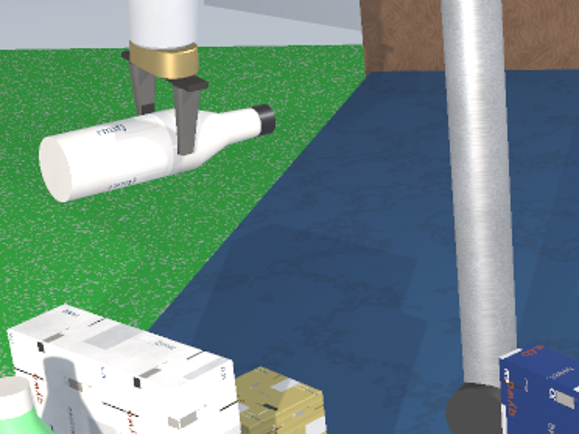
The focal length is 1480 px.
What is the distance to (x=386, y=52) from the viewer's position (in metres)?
2.811

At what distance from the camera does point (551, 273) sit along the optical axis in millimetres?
1844

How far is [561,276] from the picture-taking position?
6.010 ft

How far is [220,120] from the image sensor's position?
1424 millimetres
